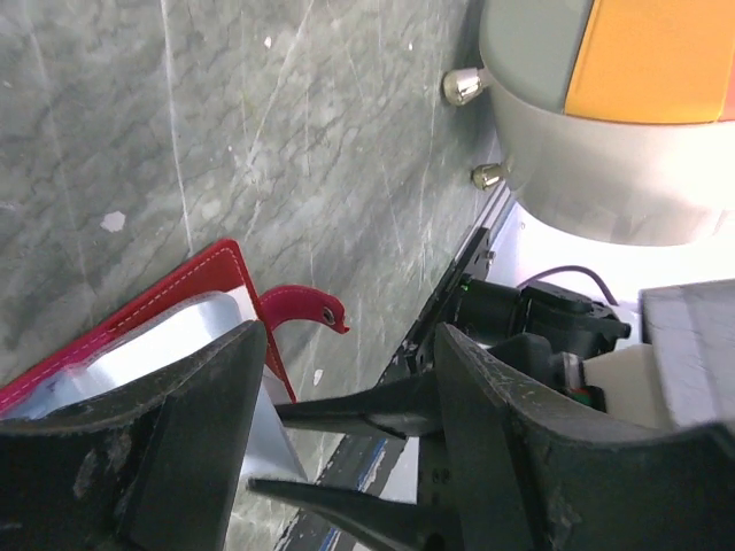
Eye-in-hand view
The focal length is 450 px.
Prompt: From the jaws, how far left or right is the snapped-shut red card holder @ column 218, row 269? Tell me briefly.
Response: Looks like 6.3 cm left.

Prompt: Would a 5.1 cm advance of the TCP along its approach vector fall short of the snapped-shut red card holder @ column 218, row 269? Write 1 for yes and 0 for no.
Response: 0

